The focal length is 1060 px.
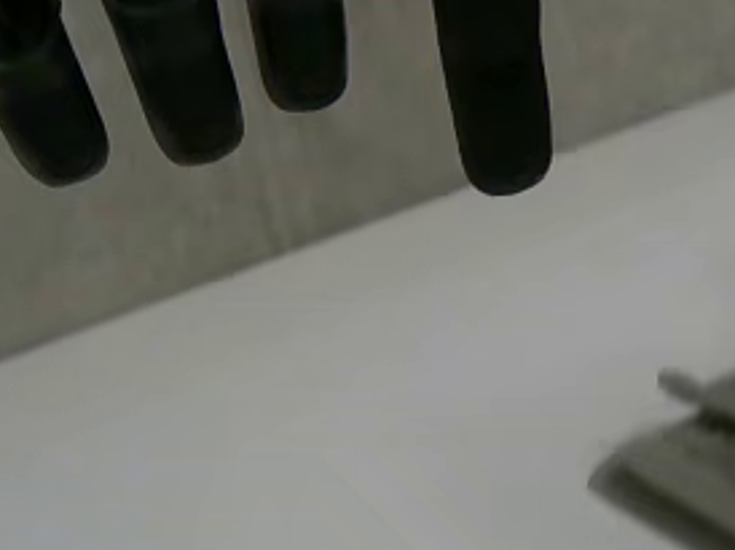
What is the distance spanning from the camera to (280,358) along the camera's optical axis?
21.46 inches

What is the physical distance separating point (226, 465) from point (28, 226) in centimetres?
25.6

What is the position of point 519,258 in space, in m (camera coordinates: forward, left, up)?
(0.600, -0.087, 0.009)

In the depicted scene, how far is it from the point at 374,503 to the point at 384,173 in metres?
0.38

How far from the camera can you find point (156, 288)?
679 millimetres

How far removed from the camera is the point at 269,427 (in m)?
0.47

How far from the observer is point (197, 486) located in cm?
43.7

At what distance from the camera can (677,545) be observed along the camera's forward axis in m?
0.32

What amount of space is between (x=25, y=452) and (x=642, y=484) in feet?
0.98

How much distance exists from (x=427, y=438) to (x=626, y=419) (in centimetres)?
8.1

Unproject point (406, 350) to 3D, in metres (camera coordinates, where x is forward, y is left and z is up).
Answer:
(0.518, -0.020, -0.037)

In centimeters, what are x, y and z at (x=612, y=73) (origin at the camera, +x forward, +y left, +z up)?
(81.8, -18.9, 15.3)

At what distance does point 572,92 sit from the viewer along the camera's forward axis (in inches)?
31.62

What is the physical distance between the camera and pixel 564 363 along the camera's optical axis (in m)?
0.46

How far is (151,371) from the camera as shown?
572mm

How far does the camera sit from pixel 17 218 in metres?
0.64

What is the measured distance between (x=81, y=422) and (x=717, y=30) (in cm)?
60.3
